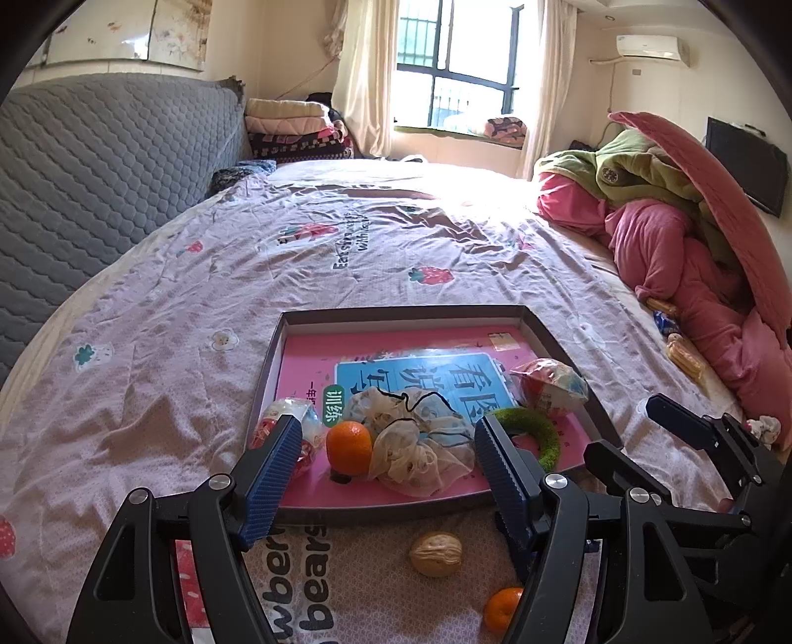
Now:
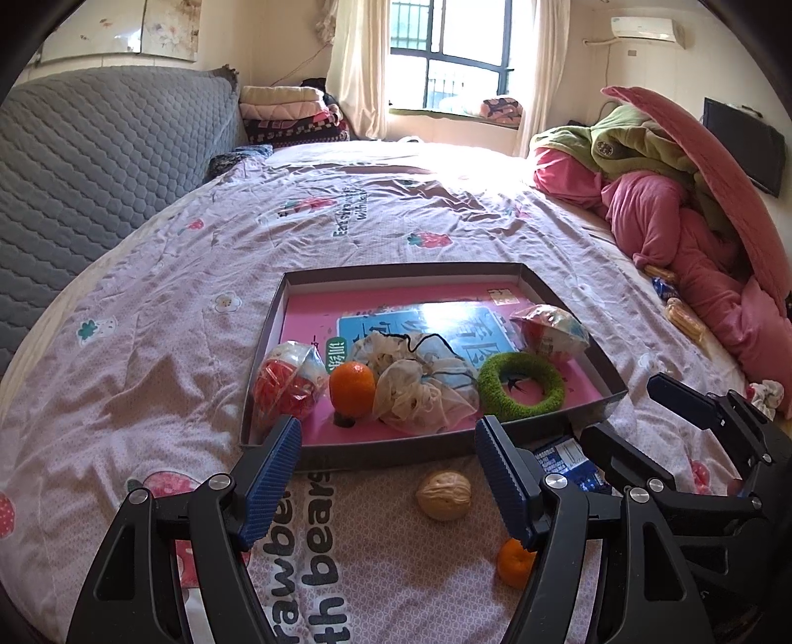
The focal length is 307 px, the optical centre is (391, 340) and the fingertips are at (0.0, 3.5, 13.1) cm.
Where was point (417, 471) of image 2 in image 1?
[410, 528]
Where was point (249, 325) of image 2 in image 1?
[246, 366]
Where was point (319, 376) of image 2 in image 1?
[316, 436]
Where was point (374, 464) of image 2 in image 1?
[369, 521]
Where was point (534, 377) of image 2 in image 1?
[531, 432]
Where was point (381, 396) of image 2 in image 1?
[378, 457]
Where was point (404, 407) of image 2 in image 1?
[400, 471]
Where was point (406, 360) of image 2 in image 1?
[404, 421]
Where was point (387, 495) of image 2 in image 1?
[381, 551]
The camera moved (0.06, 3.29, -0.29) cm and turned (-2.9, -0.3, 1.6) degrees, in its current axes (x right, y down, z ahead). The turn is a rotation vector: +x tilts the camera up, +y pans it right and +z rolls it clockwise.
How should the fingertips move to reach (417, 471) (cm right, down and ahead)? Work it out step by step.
Same point in image 1: (410, 528)
Lens distortion: too large to triangulate
Depth ≈ 19.4 cm
Right of the camera ≈ 1.8 cm
Down from the camera ≈ 8.9 cm
From the fingertips = (right, down, depth) - fingertips = (1.8, 8.9, 19.4) - (0.0, 3.5, 13.1) = (1.8, 5.4, 6.3) cm
Would closing now pinch that exact spot? no
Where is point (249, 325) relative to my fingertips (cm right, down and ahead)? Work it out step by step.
Same point in image 1: (246, 366)
Lens distortion: too large to triangulate
Depth ≈ 30.5 cm
Right of the camera ≈ -15.3 cm
Down from the camera ≈ -1.6 cm
From the fingertips = (right, down, depth) - fingertips = (-15.3, -1.6, 30.5) - (0.0, 3.5, 13.1) = (-15.3, -5.1, 17.4) cm
Would closing now pinch that exact spot? no
